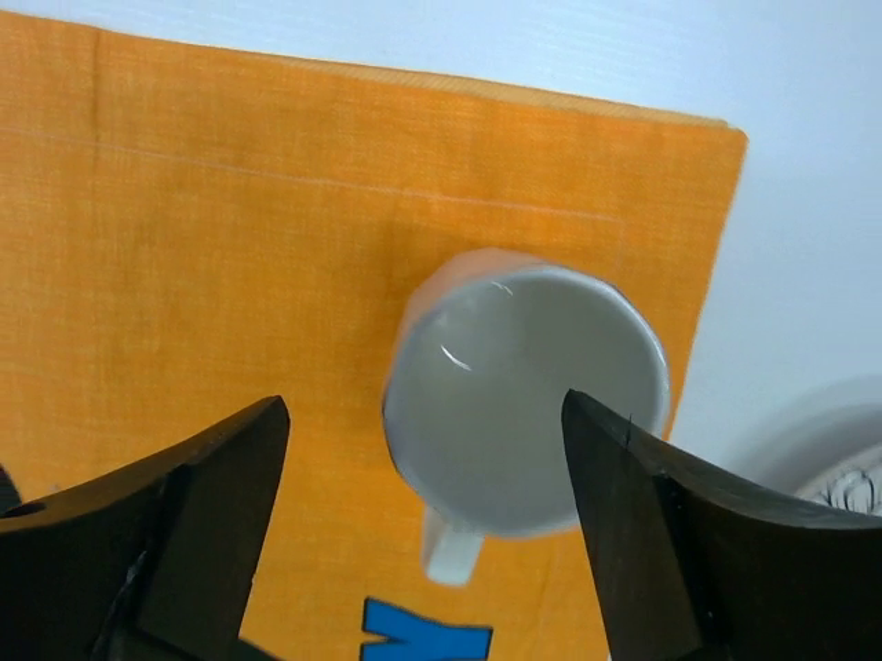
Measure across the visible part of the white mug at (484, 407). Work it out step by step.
Real span ≈ 8.1 cm
Endpoints: (392, 456), (645, 322)
Apparent span = √((645 - 392)² + (456 - 322)²) = 286 px
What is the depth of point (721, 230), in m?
0.258
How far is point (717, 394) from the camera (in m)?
0.281
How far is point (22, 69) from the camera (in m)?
0.218
